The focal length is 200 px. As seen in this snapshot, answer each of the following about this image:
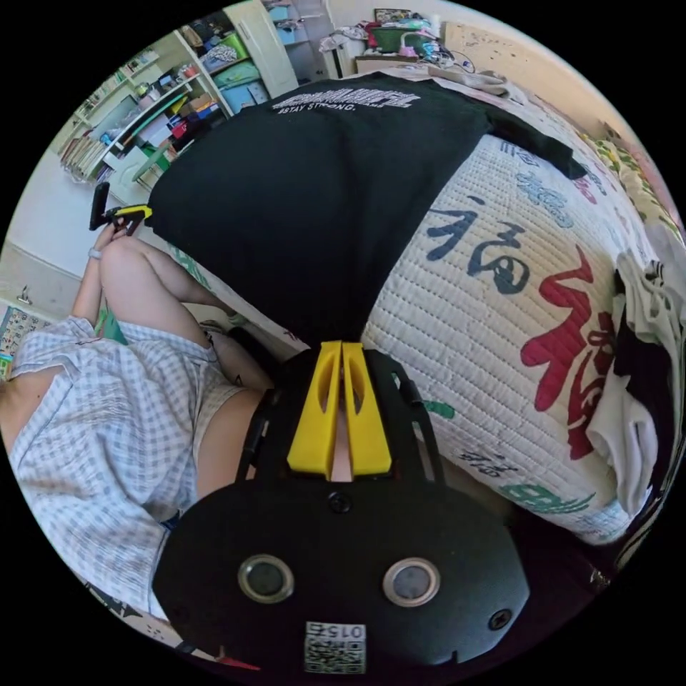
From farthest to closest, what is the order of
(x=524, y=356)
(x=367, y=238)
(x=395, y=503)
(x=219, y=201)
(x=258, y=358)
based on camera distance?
(x=258, y=358) > (x=219, y=201) > (x=367, y=238) > (x=524, y=356) > (x=395, y=503)

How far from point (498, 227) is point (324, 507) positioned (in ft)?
0.714

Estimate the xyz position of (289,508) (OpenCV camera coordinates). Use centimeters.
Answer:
(-1.5, 4.2, 4.3)

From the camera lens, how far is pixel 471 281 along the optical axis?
123 millimetres

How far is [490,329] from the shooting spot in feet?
0.391

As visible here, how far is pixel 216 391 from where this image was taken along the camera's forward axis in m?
0.343

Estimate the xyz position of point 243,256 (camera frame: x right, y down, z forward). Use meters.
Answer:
(-0.117, -0.107, 0.203)

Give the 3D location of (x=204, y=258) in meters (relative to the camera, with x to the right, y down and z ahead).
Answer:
(-0.204, -0.133, 0.237)

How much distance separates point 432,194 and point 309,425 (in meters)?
0.207

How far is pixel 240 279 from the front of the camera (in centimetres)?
21.8

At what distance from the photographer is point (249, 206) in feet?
0.619

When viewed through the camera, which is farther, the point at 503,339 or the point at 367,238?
the point at 367,238

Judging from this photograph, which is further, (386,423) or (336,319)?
(336,319)

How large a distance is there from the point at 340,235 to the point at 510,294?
0.145 m

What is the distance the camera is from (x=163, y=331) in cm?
35.4

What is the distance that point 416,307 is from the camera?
135 mm

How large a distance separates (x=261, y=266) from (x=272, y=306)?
0.045 m

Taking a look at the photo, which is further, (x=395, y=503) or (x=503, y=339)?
(x=503, y=339)

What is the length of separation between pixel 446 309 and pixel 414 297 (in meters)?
0.024

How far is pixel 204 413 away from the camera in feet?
0.950

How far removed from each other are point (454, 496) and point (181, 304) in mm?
649

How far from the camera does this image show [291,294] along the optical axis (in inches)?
7.30

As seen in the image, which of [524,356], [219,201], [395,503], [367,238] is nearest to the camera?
[395,503]
